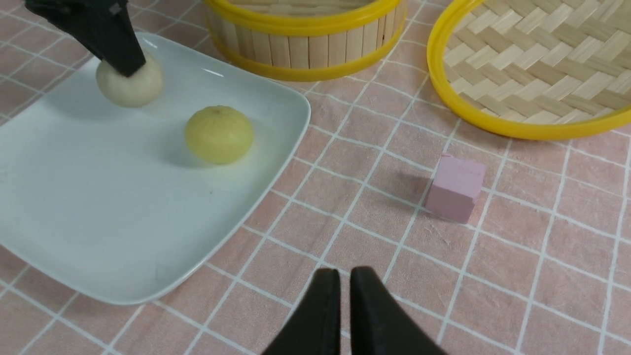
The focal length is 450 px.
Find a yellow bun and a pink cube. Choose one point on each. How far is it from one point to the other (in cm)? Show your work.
Yellow bun: at (220, 131), depth ~ 35.5 cm
Pink cube: at (456, 185), depth ~ 33.1 cm
Offset across the image ~ 18.6 cm
Depth offset = 35.5 - 33.1 = 2.4 cm
Distance = sqrt(offset across the image**2 + depth offset**2) = sqrt(18.6**2 + 2.4**2) = 18.8 cm
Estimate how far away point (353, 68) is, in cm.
45.8
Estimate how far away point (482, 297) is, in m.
0.314
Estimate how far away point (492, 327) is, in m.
0.302
